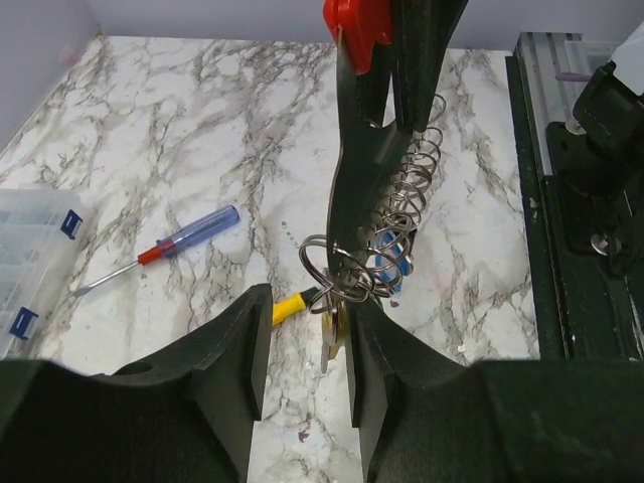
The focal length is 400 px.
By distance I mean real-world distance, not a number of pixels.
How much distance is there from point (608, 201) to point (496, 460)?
520mm

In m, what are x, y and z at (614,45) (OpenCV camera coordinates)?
(0.446, -0.310, 0.603)

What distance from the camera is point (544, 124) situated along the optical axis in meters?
0.528

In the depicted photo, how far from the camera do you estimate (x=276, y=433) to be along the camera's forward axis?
1.140ft

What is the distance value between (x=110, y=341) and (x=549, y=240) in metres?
0.483

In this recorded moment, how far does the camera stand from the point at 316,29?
65.4 centimetres

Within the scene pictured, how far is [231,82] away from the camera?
0.614 metres

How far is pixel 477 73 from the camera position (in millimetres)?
591

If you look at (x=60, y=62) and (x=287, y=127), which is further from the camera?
(x=60, y=62)

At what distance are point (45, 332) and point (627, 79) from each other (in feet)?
1.999

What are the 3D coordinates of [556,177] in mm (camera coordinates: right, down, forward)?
(281, -83, 474)

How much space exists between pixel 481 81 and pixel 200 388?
0.633 metres

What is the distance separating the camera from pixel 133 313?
0.416 meters

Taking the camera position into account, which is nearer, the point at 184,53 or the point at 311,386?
the point at 311,386

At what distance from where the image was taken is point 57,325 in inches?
16.29

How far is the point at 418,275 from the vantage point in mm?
420

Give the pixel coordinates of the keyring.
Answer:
[320, 264]

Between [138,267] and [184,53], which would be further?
[184,53]
